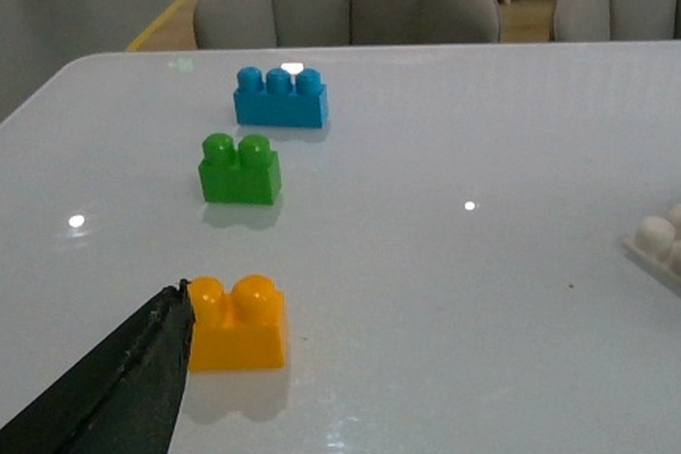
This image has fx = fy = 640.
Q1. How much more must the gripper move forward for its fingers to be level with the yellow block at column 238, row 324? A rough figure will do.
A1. 0.20 m

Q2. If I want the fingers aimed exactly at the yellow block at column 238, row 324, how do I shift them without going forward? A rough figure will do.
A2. Left: 0.09 m and down: 0.22 m

